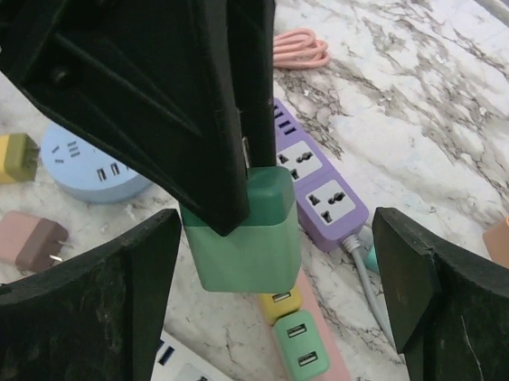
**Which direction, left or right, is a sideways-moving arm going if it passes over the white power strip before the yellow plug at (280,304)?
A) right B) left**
A

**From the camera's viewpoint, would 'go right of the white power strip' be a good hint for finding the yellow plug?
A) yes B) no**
A

